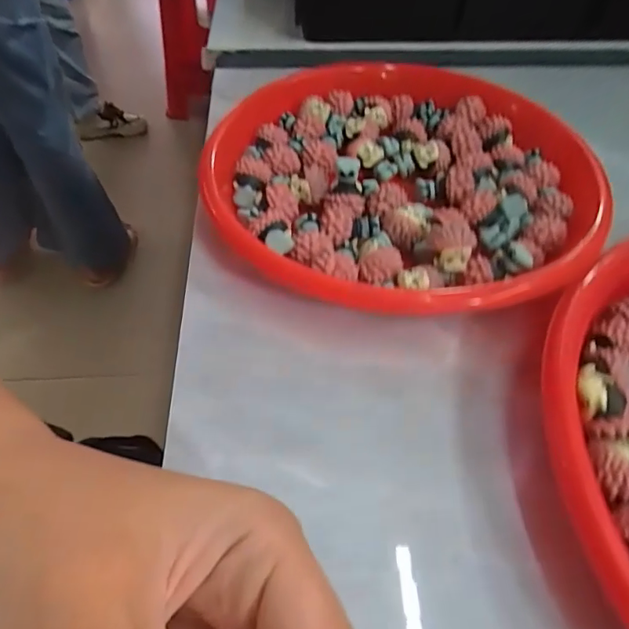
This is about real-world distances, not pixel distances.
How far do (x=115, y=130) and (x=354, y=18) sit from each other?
4.777 feet

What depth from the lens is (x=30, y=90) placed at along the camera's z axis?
93.5 cm

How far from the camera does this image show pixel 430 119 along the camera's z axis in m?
0.299

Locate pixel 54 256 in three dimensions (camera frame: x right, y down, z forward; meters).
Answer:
(-0.700, -0.155, 1.334)

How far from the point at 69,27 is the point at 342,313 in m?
1.747

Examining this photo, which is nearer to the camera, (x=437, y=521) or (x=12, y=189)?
(x=437, y=521)

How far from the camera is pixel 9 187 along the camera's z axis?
1155 mm

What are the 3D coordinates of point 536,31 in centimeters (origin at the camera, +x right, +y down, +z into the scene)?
(17.3, -22.1, 38.6)

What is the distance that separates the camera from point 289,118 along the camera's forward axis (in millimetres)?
288

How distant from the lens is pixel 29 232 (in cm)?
128.3

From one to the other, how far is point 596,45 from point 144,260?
168.6 cm

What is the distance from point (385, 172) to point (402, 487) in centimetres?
16.8

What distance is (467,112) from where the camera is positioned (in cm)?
29.7

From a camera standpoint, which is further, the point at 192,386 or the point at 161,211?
the point at 161,211

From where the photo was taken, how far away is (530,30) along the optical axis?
1.263ft

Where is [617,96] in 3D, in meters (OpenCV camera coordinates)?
(0.252, -0.182, 0.412)

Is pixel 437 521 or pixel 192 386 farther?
pixel 192 386

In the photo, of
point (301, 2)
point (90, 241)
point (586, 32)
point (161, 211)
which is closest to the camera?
point (586, 32)

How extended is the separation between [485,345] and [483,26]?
0.298 meters

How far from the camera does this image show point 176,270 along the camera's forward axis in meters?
1.875

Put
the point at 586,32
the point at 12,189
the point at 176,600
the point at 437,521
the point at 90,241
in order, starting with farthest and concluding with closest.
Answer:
1. the point at 90,241
2. the point at 12,189
3. the point at 586,32
4. the point at 437,521
5. the point at 176,600

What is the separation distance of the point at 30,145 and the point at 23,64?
0.160m

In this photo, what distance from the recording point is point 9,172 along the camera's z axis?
1107 mm
